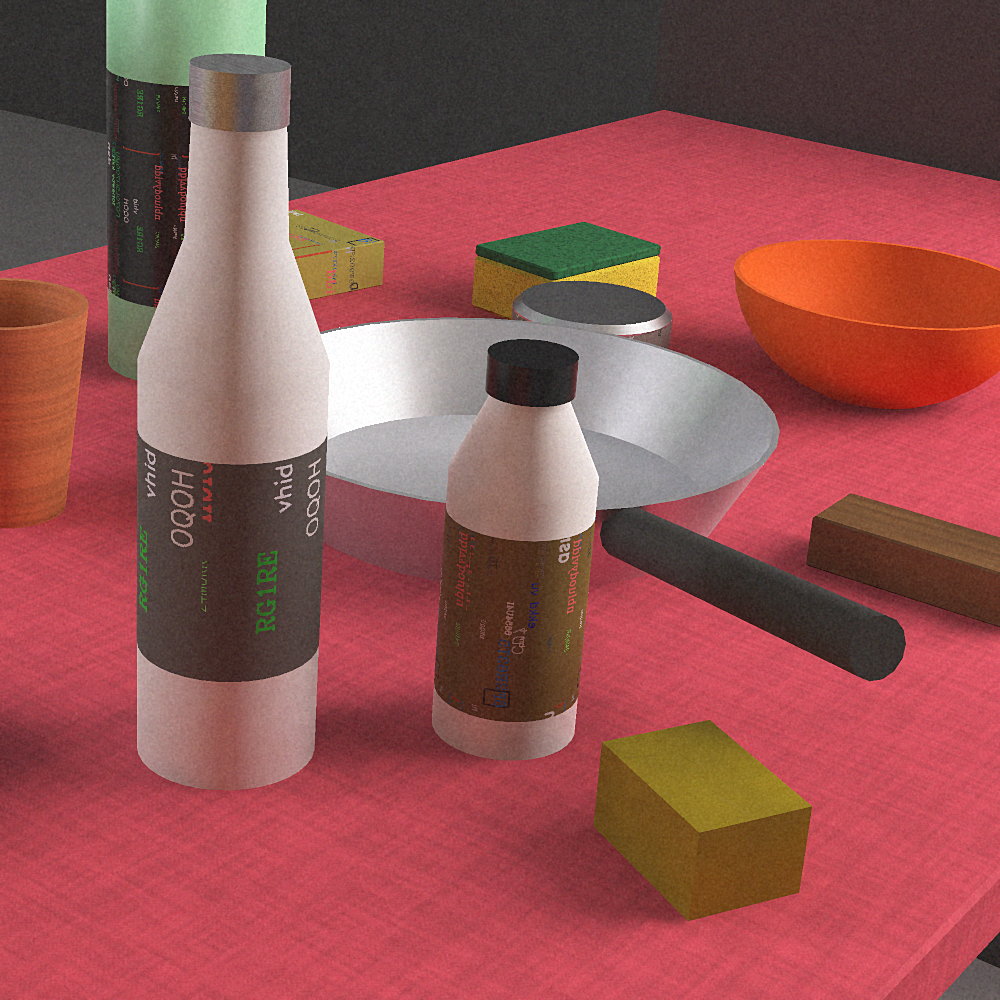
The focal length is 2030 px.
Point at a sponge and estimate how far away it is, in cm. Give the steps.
Location: (561, 263)
Opposite edges: (474, 282), (659, 252)
Size in the image = √((659 - 474)² + (282 - 252)²) = 187 px
True size ≈ 11.1 cm
Depth = focal length · true size / size in the image = 2030 · 11.1 / 187 = 120.5 cm
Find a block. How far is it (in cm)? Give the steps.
Location: (701, 818)
Opposite edges: (623, 737), (782, 896)
Size in the image = √((782 - 623)² + (896 - 737)²) = 225 px
True size ≈ 7.0 cm
Depth = focal length · true size / size in the image = 2030 · 7.0 / 225 = 63.2 cm
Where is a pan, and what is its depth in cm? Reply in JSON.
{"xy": [634, 447], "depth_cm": 96.5}
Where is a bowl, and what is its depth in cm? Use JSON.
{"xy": [878, 297], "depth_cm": 113.6}
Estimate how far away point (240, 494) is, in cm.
62.2
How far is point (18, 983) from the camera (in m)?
0.562
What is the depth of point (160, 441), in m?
0.623
